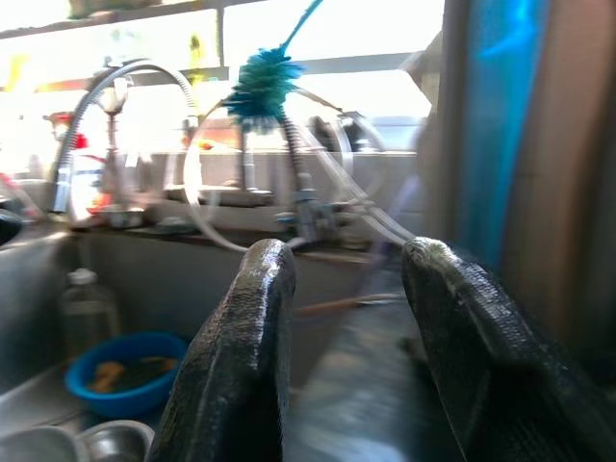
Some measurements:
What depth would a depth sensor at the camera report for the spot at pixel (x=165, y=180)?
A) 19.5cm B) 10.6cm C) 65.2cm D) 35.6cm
C) 65.2cm
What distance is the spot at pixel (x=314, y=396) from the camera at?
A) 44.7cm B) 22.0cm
B) 22.0cm
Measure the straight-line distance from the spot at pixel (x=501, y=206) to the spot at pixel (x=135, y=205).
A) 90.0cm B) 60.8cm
B) 60.8cm
